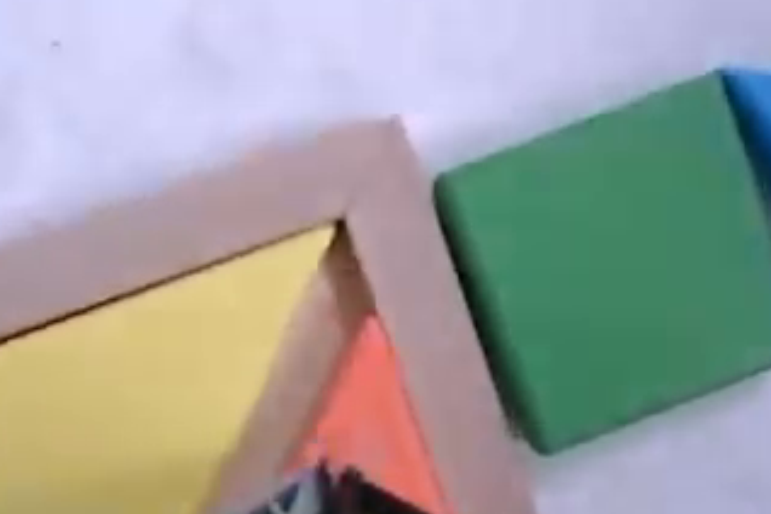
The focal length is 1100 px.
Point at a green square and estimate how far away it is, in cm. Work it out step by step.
Position in the image: (619, 265)
Edges: (477, 319), (761, 213)
Span in pixels = √((761 - 477)² + (319 - 213)²) = 303 px
Physical span ≈ 3.4 cm
Distance from the camera = focal length · physical span / span in pixels = 1100 · 3.4 / 303 = 12.3 cm
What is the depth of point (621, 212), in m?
0.12
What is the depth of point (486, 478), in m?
0.12
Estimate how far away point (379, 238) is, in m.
0.12
